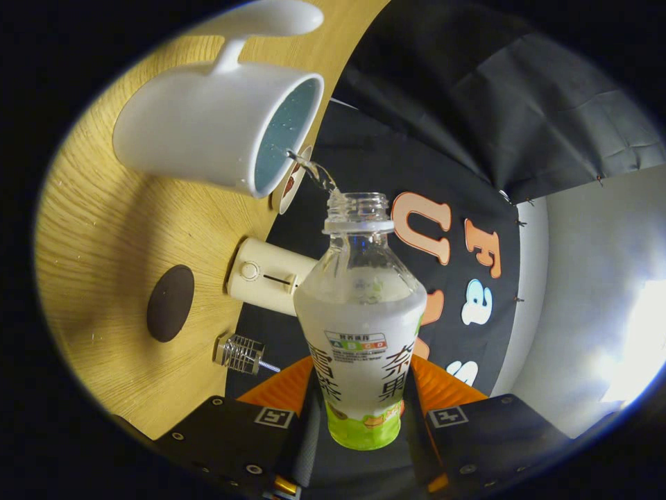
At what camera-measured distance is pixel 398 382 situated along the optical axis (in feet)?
0.291

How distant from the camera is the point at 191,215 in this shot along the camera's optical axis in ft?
0.610

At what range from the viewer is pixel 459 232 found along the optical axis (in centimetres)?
83.0

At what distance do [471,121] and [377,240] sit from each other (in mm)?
1021

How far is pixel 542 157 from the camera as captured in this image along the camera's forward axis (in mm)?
677

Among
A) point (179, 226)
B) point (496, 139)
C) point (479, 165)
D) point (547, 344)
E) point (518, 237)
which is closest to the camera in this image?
point (179, 226)

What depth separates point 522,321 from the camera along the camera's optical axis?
56.27 inches

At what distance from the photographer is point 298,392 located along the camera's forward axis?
8.9 cm

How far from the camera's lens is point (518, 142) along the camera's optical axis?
0.666 m

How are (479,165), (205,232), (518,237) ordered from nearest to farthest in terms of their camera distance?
1. (205,232)
2. (479,165)
3. (518,237)

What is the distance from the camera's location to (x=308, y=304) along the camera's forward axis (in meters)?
0.082

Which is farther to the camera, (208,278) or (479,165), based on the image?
(479,165)

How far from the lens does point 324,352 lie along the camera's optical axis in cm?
8.5

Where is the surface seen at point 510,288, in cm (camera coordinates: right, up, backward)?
(94.2, -23.1, -92.5)

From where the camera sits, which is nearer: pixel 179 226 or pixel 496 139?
pixel 179 226

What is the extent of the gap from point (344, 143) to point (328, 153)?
0.093 metres

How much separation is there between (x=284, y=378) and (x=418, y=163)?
98.1 cm

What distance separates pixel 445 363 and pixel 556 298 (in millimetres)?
1982

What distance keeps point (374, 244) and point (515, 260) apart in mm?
1357

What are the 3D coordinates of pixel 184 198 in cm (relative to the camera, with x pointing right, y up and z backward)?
(-13.3, 5.2, -16.4)

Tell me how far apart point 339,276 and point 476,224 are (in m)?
1.044

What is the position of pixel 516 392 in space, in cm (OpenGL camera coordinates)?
(189.2, -176.6, -131.5)

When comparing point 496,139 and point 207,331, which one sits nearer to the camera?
point 207,331
